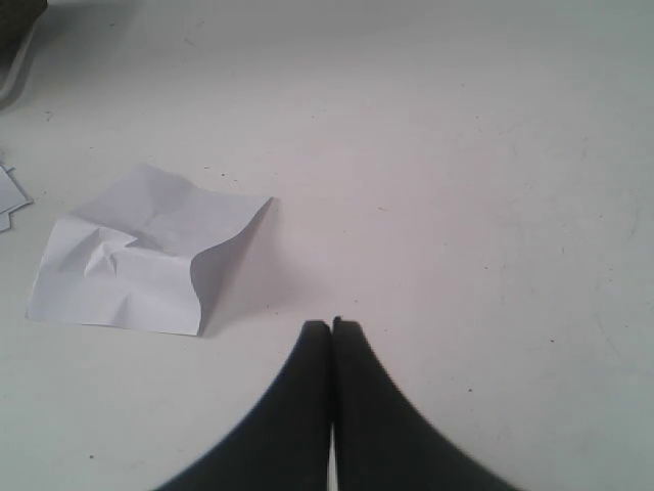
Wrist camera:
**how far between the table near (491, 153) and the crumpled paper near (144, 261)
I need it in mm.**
257 mm

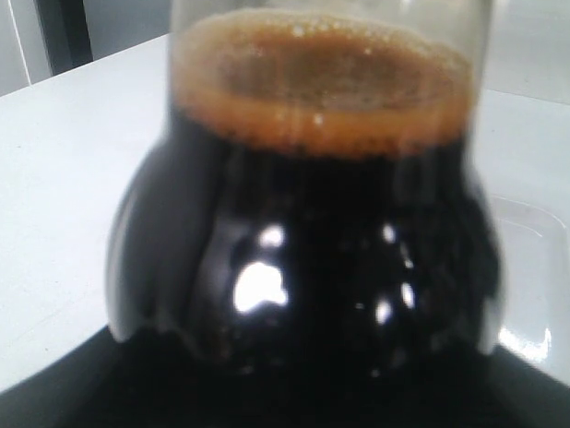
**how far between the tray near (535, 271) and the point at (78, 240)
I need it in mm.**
315 mm

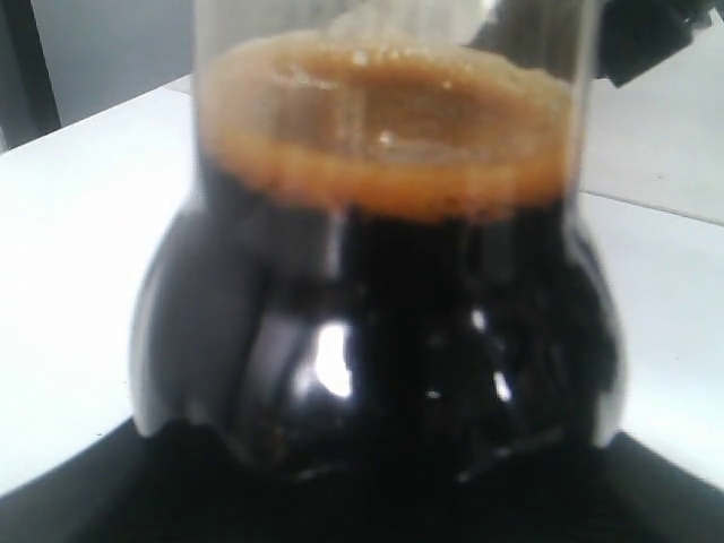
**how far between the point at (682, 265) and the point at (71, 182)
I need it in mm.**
490 mm

